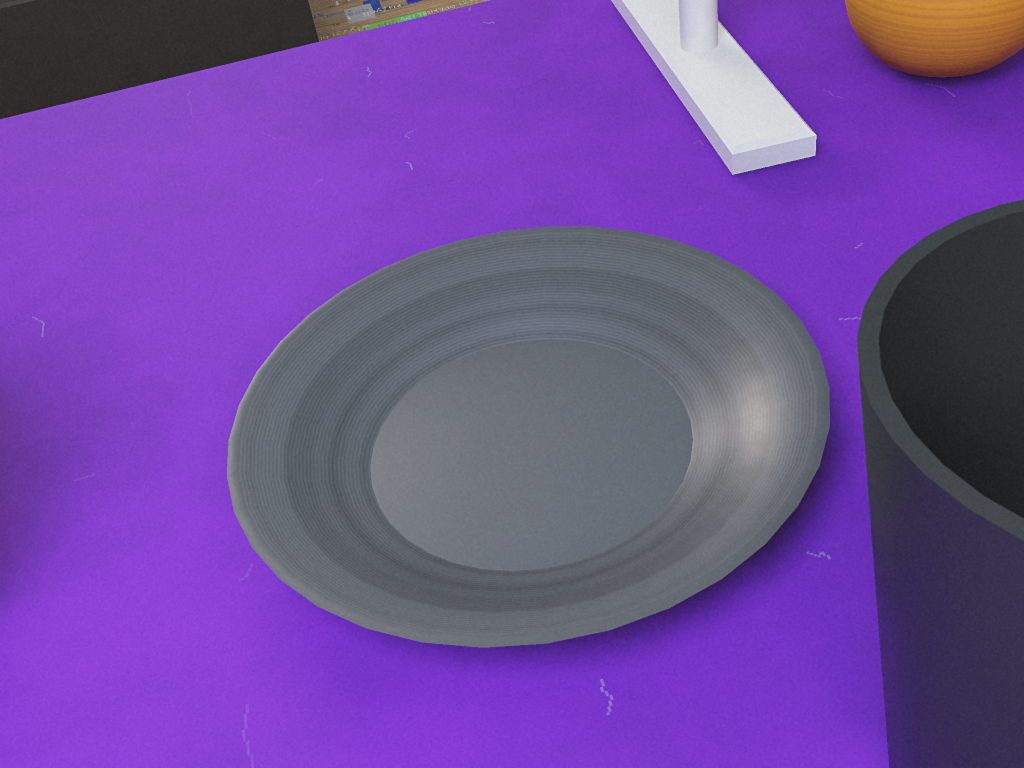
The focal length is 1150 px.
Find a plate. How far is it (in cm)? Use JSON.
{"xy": [528, 436], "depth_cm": 31.1}
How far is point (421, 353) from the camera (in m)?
0.338
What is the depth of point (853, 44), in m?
0.459
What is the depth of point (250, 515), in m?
0.279
